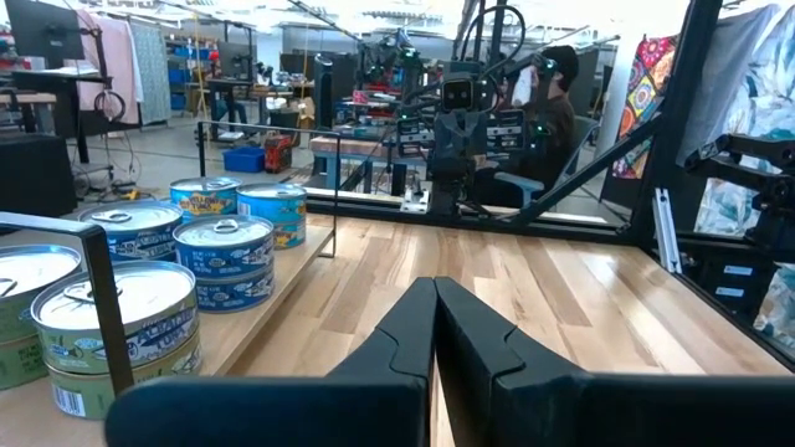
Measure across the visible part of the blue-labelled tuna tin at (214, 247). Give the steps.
True span ≈ 7.7 cm
Endpoints: (177, 247), (272, 247)
Span in pixels = 272 − 177 = 95 px
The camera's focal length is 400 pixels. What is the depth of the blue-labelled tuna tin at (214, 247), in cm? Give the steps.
Distance from the camera = focal length × true span ÷ span in pixels = 400 × 7.7 ÷ 95 = 32.4 cm
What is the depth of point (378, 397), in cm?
3.5
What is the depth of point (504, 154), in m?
0.600
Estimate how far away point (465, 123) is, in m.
0.584
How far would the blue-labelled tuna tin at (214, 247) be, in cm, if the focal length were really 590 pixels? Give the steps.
Distance from the camera = focal length × true span ÷ span in pixels = 590 × 7.7 ÷ 95 = 47.8 cm
